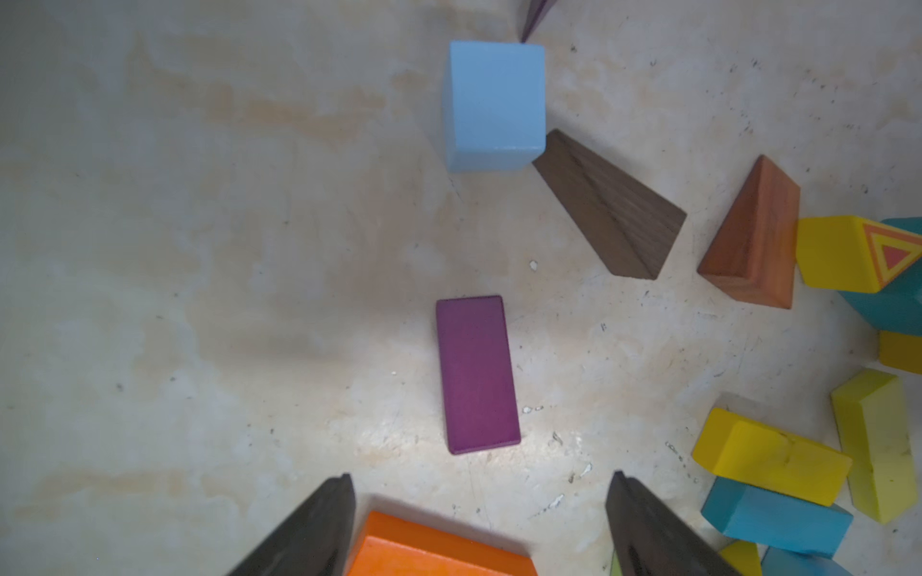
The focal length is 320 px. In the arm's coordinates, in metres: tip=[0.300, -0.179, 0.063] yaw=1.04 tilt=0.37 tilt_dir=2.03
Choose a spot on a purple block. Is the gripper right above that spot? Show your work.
Purple block: pixel (477, 373)
Spot straight below the gripper: (454, 427)
Offset right in the image ≈ 0.010 m
Offset up in the image ≈ 0.018 m
Image right, in the arm's axes = (cos(yaw), sin(yaw)) = (cos(1.04), sin(1.04)) = (0.506, 0.862)
Image up, in the arm's axes = (-sin(yaw), cos(yaw)) = (-0.862, 0.506)
Move = offset right · image right + offset up · image up = 0.010 · (0.506, 0.862) + 0.018 · (-0.862, 0.506) = (-0.010, 0.018) m
Target = tip + move = (0.300, -0.179) + (-0.010, 0.018) = (0.290, -0.161) m
Length of the move = √((-0.010)² + 0.018²) = 0.021 m
Lined up (within 0.02 m)? 0.021 ≥ 0.02, so no
